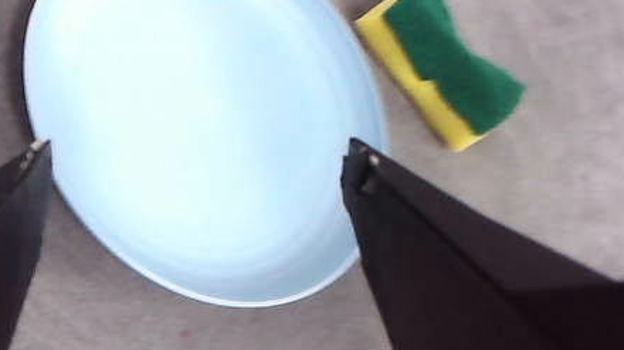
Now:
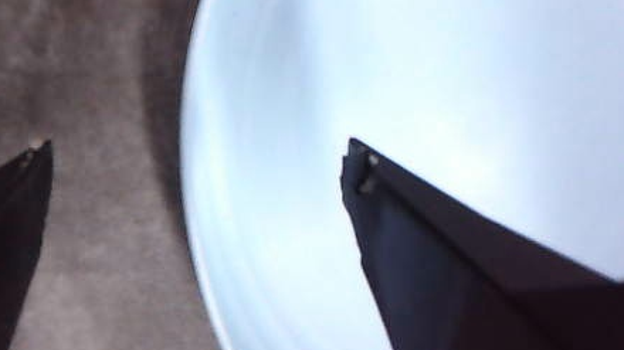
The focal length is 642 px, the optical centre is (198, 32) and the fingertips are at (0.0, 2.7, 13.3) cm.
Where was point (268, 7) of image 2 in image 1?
[66, 40]
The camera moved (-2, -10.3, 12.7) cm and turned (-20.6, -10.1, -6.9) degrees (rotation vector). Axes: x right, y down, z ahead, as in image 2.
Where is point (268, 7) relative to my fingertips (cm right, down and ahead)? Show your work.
Same point in image 1: (66, 40)
Lens distortion: small
Without the rotation = (66, 40) rotated by (20.6, 10.1, 6.9) degrees = (192, -208)
Parallax in y = -208 - 7 = -215 px
Pixels from centre = -208 - 32 = -240 px
Depth = (focal length × move down - pixels from centre × move ahead) / parallax = (642 × (-10.3) - (-240) × 12.7) / (-215) = (-6612.6 - (-3048)) / (-215) = -3564.6 / (-215) = 16.6 cm
Right of the camera = (x - centre x) × depth / focal length = (268 - 198) × 16.6 / 642 = 1.8 cm
Down from the camera = (y - centre y) × depth / focal length = (7 - 32) × 16.6 / 642 = -0.6 cm
From the fingertips = (right, down, depth) - fingertips = (1.8, -0.6, 16.6) - (0.0, 2.7, 13.3) = (1.8, -3.3, 3.3) cm
Would the fingertips close on that exact spot? no
